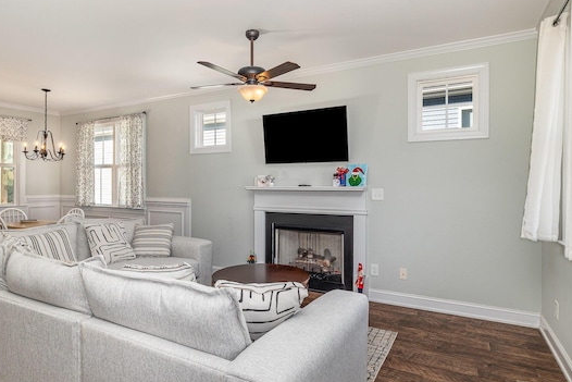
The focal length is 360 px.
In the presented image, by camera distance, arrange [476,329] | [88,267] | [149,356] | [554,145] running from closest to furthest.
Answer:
[149,356] → [88,267] → [554,145] → [476,329]

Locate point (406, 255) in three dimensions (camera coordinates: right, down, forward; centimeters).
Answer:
(126, 67, 388)

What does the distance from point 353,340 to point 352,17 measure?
8.20ft

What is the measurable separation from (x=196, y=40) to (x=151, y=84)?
1.77 m

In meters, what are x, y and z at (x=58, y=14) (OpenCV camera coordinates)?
(-1.87, -1.44, 2.77)

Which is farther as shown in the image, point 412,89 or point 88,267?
point 412,89

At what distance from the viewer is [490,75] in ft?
11.5

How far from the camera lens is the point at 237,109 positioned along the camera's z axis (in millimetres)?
4743

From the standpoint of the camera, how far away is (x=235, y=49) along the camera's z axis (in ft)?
11.7

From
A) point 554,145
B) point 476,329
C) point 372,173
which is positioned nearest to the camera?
point 554,145

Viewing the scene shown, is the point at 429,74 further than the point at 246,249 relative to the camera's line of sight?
No

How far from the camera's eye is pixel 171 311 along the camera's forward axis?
4.55ft

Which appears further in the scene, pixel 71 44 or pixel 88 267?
pixel 71 44

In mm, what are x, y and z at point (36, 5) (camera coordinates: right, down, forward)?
(-1948, -1443, 2627)

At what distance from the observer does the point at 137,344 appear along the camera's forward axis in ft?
4.68

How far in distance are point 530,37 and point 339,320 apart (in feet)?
10.7

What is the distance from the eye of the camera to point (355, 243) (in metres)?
4.05

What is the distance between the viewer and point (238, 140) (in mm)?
4767

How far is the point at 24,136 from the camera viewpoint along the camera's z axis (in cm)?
588

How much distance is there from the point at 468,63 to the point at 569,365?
2617 millimetres

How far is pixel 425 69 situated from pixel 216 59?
2198mm

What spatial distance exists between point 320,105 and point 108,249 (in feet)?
9.34

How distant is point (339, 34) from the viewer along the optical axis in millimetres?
3297
